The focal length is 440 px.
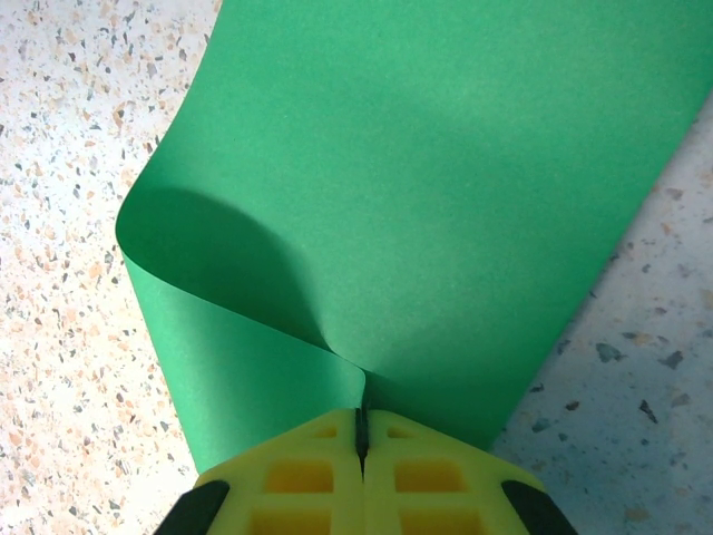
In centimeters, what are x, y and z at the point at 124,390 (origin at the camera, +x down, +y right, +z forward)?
(3.3, -6.5, 11.9)

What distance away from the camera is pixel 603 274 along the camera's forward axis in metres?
0.08

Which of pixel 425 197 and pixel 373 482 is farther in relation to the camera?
pixel 425 197

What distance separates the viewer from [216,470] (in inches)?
2.59

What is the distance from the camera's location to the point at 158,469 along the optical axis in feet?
0.39

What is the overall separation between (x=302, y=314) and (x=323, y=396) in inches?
0.71

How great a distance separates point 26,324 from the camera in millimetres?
131

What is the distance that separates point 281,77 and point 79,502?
135 mm

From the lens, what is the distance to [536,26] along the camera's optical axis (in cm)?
7.7

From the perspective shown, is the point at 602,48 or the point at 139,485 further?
the point at 139,485

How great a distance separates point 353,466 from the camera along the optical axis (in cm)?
6.7

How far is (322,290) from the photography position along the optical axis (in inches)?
3.73

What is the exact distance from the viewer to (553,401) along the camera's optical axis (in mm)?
81

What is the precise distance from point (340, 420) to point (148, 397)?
0.06m

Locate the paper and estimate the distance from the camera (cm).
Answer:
(446, 167), 8.4 cm

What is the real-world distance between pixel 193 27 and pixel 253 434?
0.09 metres

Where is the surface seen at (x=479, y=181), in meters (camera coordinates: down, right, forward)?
(-0.017, 0.023, 0.083)
